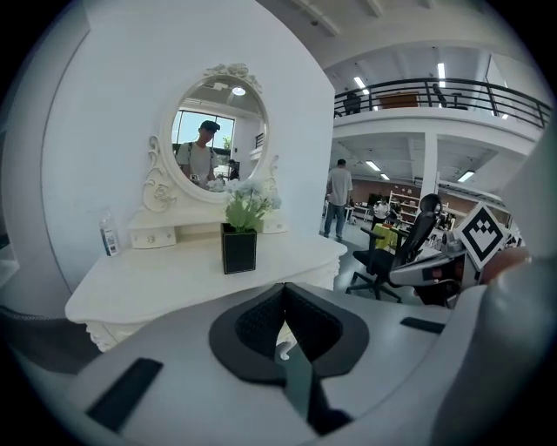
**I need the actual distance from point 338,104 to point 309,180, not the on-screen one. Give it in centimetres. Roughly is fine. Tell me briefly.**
They're about 337 cm apart.

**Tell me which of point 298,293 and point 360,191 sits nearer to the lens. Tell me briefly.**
It's point 298,293.

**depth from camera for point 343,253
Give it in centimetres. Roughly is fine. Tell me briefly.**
57 cm or so.

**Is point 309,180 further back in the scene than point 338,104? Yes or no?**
no

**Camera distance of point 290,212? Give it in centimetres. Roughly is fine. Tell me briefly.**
Looks like 88 cm.

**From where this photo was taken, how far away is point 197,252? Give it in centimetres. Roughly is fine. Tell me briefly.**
41 cm or so.

